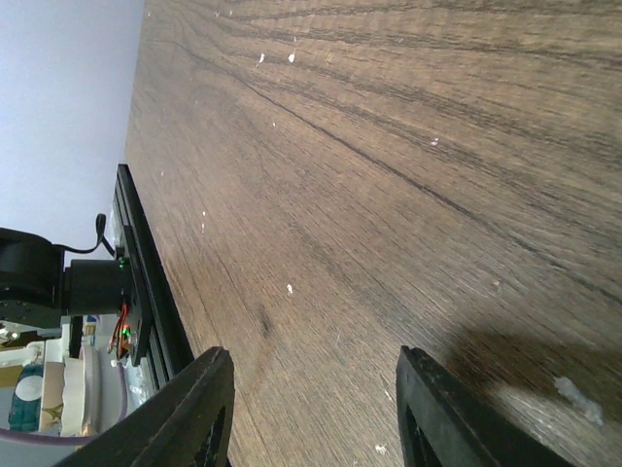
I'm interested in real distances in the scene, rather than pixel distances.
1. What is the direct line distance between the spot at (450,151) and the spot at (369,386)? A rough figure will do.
7 centimeters.
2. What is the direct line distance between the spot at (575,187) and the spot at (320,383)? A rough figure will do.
10 centimeters.
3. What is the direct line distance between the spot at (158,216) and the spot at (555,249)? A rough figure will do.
36 centimeters.
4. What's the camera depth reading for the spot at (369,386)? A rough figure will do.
12 centimeters.
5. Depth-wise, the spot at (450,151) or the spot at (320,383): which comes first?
The spot at (450,151).
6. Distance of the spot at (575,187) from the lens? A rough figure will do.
7 centimeters.
